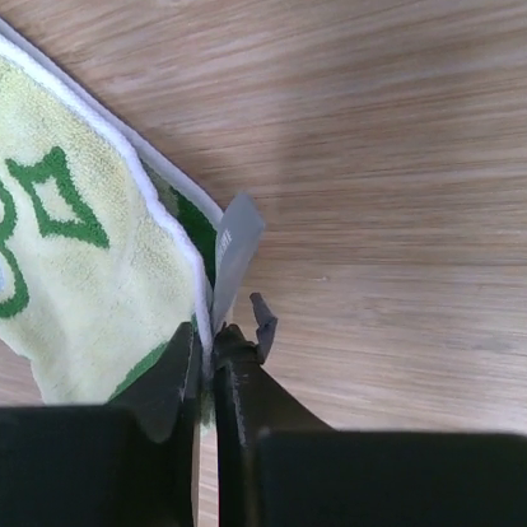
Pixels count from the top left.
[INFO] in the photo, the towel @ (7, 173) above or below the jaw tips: Above.
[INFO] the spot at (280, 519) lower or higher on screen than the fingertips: Lower.
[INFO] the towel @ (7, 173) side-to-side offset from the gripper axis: 81 millimetres left.
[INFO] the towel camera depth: 194 millimetres.
